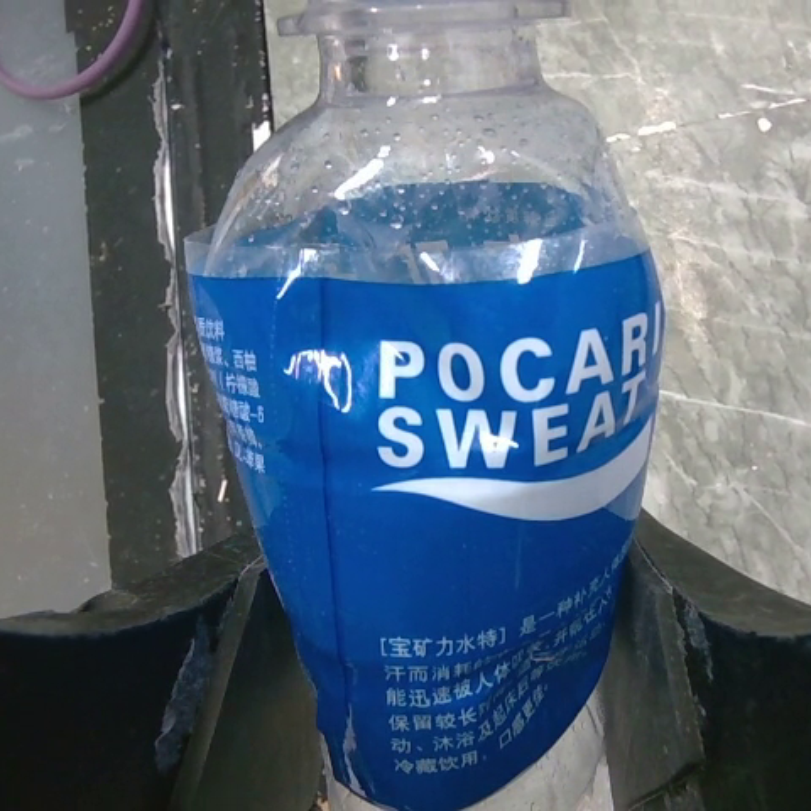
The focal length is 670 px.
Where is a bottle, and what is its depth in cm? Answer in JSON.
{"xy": [424, 286], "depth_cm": 6.4}
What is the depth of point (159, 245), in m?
0.37
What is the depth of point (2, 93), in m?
0.41
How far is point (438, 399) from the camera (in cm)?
6.4
